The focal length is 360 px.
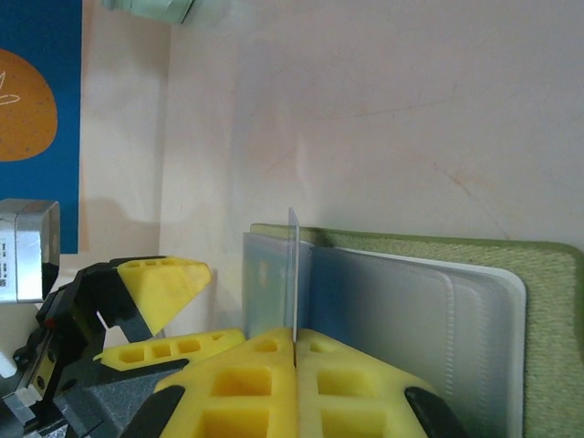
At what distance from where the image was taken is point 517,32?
7.0cm

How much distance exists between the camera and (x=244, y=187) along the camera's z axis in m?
0.217

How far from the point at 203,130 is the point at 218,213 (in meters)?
0.103

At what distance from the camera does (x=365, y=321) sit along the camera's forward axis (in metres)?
0.103

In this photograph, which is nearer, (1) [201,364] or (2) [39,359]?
(1) [201,364]

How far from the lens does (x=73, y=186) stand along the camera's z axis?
579 mm

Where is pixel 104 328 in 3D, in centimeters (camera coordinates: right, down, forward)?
(-12.6, 7.4, 24.1)

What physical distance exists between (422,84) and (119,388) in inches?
5.77

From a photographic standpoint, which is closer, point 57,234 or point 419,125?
point 419,125

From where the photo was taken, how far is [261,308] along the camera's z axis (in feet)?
0.508

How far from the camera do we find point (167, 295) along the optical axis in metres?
0.258

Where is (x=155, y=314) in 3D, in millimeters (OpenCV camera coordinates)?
(-97, 69, 258)

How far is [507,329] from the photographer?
68mm

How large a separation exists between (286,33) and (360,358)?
0.494 feet

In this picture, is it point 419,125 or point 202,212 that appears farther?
point 202,212

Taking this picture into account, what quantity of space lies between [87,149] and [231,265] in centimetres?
47.5

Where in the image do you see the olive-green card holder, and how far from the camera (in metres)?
[545, 273], 0.063 metres

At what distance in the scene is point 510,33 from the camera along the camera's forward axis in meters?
0.071

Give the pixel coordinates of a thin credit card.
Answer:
(294, 265)
